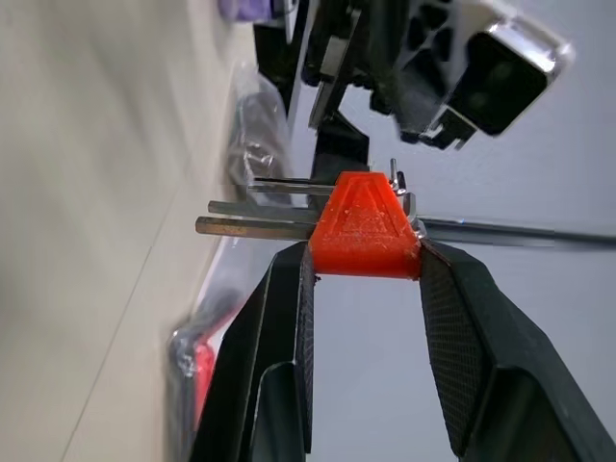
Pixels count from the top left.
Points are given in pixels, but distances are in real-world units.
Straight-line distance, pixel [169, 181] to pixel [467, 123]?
312 millimetres

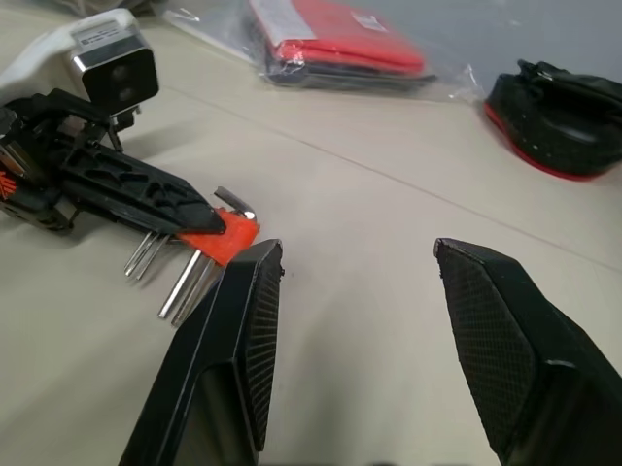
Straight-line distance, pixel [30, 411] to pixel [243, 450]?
119 millimetres

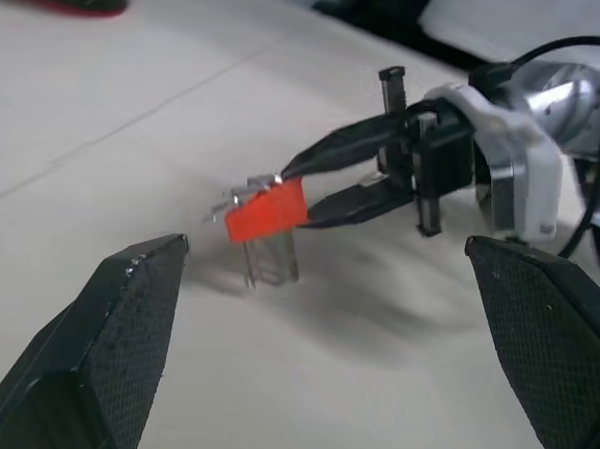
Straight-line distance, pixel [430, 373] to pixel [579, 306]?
161 millimetres

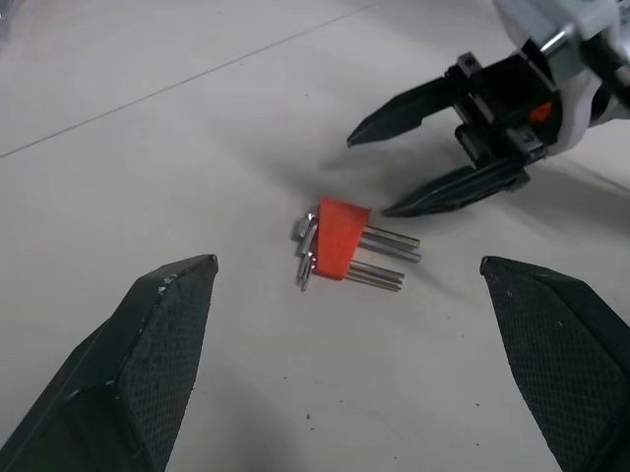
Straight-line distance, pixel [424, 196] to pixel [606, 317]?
136 millimetres

